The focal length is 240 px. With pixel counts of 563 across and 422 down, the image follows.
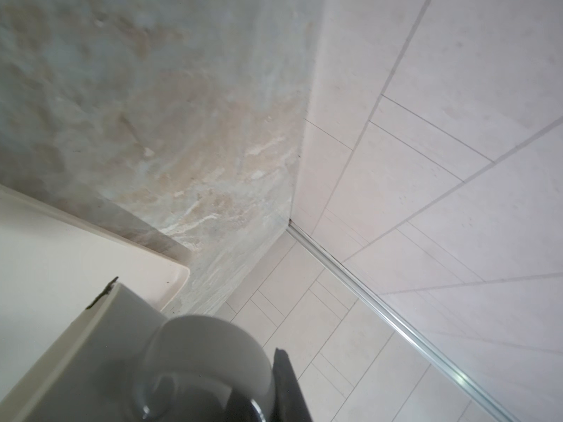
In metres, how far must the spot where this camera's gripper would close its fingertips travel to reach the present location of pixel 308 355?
0.713

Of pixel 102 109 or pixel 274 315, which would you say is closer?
pixel 102 109

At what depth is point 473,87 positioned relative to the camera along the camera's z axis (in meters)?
0.213

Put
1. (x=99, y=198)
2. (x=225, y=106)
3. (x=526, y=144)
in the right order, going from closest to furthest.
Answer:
(x=99, y=198) < (x=225, y=106) < (x=526, y=144)

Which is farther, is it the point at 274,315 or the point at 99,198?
the point at 274,315

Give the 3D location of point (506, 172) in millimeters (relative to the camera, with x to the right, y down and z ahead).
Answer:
(209, -33, 243)

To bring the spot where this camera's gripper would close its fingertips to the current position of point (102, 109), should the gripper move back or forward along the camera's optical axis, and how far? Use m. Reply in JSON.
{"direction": "forward", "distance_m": 0.019}

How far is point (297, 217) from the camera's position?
748 millimetres

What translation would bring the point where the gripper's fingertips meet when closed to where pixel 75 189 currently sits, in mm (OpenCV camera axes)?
(-102, -67, 28)

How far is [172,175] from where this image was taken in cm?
17.7

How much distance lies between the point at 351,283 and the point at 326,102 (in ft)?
1.889

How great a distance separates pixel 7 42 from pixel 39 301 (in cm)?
14.0

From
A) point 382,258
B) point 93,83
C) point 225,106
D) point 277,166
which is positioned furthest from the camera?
point 382,258

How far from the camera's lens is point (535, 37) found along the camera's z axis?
173 mm

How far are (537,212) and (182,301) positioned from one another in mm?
447

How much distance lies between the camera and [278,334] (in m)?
0.717

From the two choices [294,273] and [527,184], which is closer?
[527,184]

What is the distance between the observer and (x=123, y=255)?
17.6 centimetres

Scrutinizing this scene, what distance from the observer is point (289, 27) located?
7.43 inches

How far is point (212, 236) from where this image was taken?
1.014 feet

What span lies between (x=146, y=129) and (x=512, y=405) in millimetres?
957

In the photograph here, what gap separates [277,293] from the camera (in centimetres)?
75.3

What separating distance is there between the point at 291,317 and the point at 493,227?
57.2 cm

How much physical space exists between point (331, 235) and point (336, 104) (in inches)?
15.51

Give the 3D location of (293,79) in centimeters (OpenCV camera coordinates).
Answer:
(1.0, -12.0, 24.0)

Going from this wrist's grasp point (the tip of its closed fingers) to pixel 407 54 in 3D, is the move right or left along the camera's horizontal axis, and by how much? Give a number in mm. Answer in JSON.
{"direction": "right", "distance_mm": 119}

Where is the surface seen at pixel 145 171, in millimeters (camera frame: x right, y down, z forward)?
(-92, -25, 152)
